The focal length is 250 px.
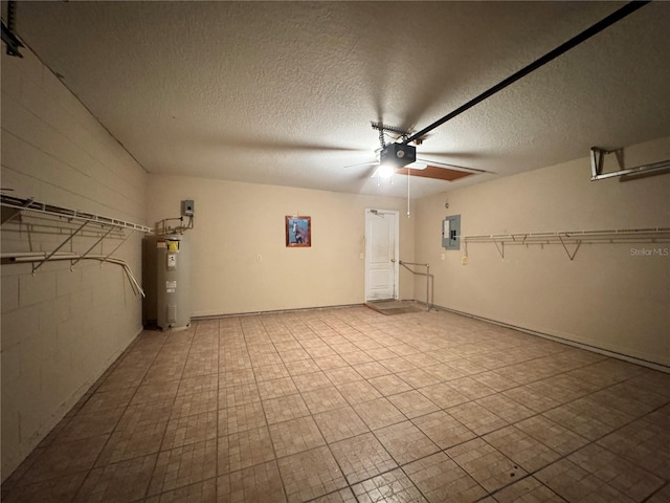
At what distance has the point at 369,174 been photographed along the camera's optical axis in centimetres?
409

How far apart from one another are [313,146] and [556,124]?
248 centimetres

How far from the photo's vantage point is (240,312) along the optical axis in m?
4.64

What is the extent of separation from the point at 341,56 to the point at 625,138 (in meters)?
3.30

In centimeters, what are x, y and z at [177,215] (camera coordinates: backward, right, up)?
(-424, -272, 62)

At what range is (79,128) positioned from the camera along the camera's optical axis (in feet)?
6.77

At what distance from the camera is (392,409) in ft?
6.55

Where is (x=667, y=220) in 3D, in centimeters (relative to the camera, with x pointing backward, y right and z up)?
(-260, 352, 33)

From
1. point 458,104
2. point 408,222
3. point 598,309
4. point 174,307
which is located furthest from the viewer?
point 408,222

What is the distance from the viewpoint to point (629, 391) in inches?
88.9

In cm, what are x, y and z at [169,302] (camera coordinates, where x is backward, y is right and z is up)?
(-377, -255, -78)

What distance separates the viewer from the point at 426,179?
4.43m

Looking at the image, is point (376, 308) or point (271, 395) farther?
point (376, 308)

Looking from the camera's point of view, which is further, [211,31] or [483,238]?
[483,238]

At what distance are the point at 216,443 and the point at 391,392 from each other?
143 centimetres

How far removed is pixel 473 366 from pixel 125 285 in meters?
4.29

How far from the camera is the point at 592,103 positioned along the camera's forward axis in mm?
2027

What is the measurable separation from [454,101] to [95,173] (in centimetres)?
335

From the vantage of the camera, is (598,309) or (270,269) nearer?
(598,309)

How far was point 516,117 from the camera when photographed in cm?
228

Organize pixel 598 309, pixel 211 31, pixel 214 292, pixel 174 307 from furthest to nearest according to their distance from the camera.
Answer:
pixel 214 292
pixel 174 307
pixel 598 309
pixel 211 31

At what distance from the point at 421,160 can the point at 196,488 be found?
379 cm

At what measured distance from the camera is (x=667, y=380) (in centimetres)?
244
